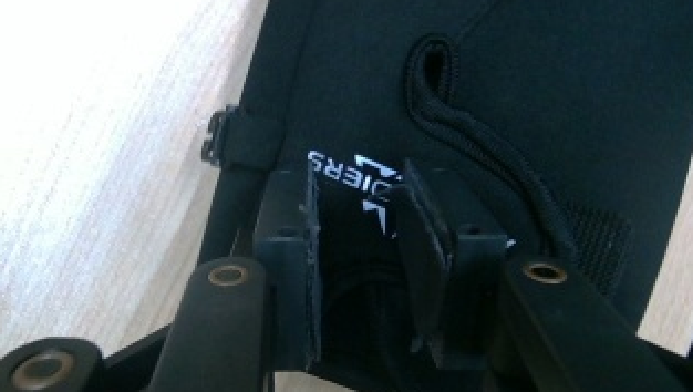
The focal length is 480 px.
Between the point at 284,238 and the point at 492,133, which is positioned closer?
the point at 284,238

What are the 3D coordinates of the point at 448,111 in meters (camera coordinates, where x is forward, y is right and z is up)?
(0.109, 0.023, 0.019)

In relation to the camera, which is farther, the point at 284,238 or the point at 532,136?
the point at 532,136

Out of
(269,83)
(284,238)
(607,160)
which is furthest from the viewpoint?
(607,160)

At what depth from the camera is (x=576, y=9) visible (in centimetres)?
12.0

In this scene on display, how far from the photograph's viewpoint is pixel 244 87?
0.350 feet

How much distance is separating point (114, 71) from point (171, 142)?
0.02 metres

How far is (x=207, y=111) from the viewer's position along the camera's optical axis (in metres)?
0.12

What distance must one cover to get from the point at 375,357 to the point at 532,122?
0.07m

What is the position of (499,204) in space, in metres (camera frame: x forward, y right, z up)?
(0.113, 0.035, -0.002)

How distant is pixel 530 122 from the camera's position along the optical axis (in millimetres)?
119

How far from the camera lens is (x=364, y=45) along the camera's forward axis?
0.10 meters

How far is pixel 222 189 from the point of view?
10.4 cm

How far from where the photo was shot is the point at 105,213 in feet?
0.37

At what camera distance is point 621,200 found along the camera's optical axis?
0.13 metres

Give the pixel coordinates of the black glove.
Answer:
(523,58)

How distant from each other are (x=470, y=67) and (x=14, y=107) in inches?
4.20

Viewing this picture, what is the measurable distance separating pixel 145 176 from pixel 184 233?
1.7 centimetres
